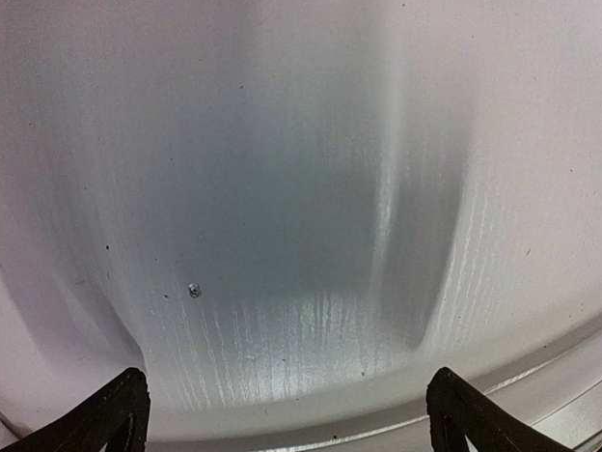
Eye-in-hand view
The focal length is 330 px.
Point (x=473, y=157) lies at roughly eight centimetres from the camera.
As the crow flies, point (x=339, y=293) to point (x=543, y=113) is eight centimetres.
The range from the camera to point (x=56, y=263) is eight centimetres.
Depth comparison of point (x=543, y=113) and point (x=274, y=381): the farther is point (x=274, y=381).
